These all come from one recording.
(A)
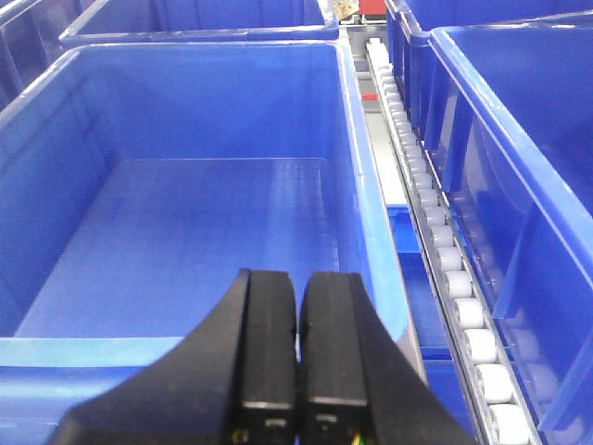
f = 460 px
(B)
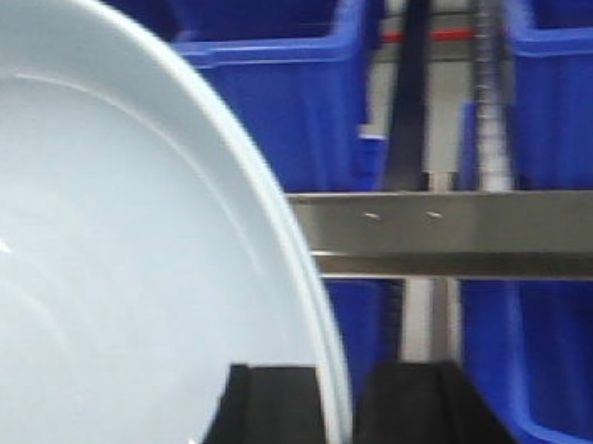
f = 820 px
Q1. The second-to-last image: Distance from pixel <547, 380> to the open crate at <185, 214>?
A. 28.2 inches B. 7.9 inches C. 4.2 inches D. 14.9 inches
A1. D. 14.9 inches

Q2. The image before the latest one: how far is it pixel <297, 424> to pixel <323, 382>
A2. 0.3 inches

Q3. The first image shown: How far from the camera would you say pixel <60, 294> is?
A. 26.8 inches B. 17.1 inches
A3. B. 17.1 inches

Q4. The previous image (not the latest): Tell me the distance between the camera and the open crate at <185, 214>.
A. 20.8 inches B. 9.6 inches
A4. A. 20.8 inches

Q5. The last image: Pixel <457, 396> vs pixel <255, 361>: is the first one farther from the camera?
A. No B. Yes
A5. A. No

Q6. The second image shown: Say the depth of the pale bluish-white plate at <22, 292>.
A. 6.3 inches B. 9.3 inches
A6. A. 6.3 inches

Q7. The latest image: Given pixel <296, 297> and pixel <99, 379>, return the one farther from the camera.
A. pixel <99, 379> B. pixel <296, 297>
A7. A. pixel <99, 379>

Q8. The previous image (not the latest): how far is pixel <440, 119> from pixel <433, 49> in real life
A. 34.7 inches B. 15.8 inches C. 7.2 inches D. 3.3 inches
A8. D. 3.3 inches

